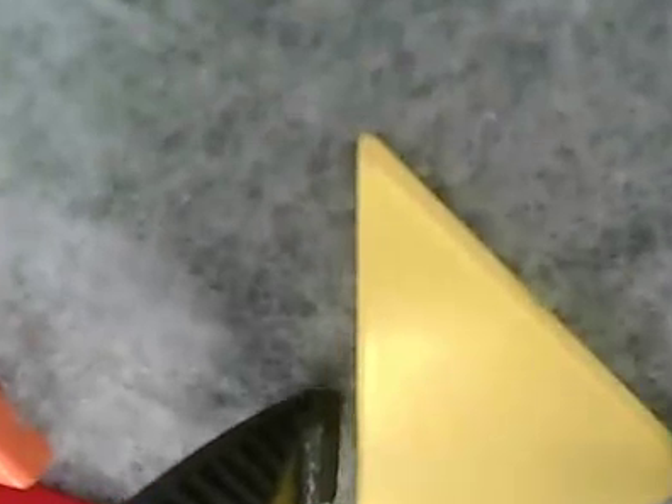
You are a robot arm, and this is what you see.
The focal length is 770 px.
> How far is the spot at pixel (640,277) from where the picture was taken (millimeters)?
104 millimeters
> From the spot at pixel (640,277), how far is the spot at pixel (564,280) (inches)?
0.4 inches
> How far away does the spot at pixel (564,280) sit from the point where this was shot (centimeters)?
10.5 centimeters
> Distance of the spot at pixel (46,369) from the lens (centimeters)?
11.8 centimeters
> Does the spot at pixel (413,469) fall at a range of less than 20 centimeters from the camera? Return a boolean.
true
